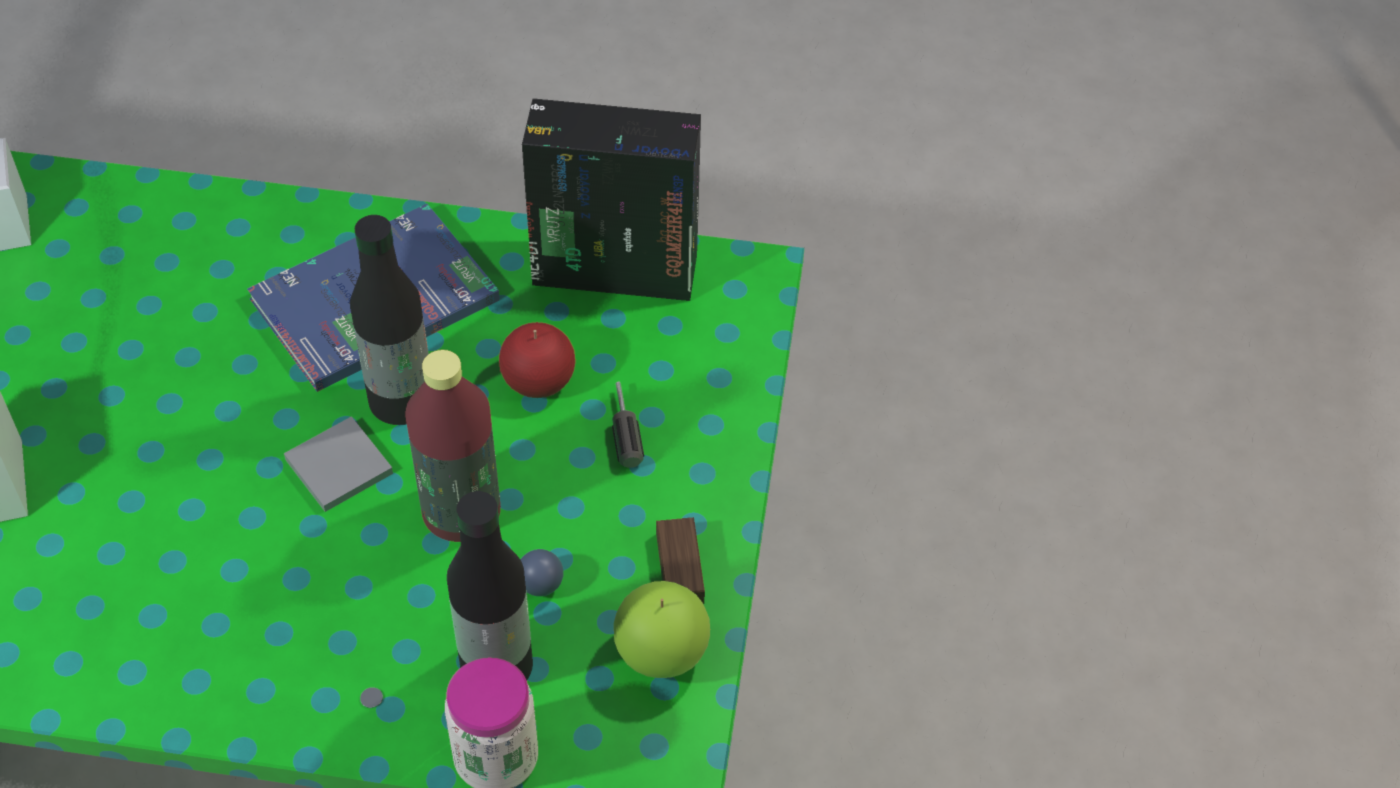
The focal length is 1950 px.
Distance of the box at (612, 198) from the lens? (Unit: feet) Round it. Approx. 6 ft.
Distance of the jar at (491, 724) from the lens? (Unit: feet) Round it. Approx. 5 ft.
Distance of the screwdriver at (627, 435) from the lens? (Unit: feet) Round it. Approx. 6 ft.
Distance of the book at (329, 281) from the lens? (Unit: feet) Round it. Approx. 6 ft.
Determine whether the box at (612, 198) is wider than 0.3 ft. Yes.
